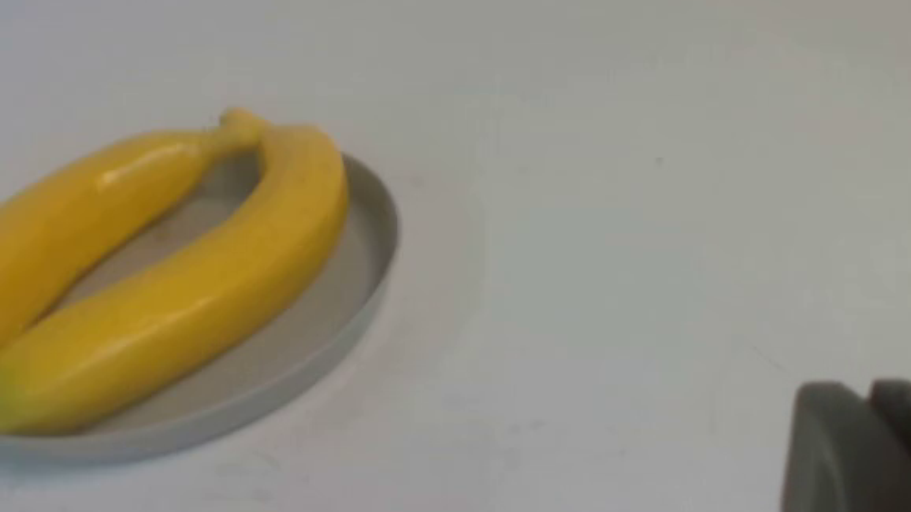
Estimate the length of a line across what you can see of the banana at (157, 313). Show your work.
Real size ≈ 16.2 cm
Endpoints: (41, 434), (328, 137)
Size in pixels = √((328 - 41)² + (434 - 137)²) = 413 px
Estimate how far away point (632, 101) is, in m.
0.480
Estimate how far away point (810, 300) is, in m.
0.353
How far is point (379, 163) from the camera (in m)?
0.447
